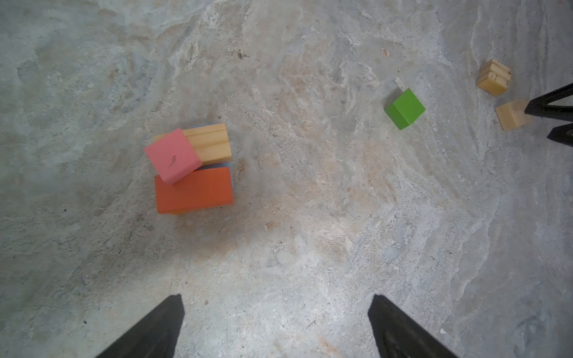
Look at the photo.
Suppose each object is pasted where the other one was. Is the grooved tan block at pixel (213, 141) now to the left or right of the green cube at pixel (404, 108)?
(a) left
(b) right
(b) right

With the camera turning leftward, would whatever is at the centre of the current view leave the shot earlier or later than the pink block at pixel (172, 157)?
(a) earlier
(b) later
(a) earlier

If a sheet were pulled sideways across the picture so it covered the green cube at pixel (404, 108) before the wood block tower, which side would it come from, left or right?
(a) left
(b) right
(b) right

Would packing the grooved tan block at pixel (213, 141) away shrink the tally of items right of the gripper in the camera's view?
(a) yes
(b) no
(b) no

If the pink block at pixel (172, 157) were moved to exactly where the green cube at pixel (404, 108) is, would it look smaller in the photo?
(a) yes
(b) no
(a) yes

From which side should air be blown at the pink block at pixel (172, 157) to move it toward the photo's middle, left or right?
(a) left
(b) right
(a) left

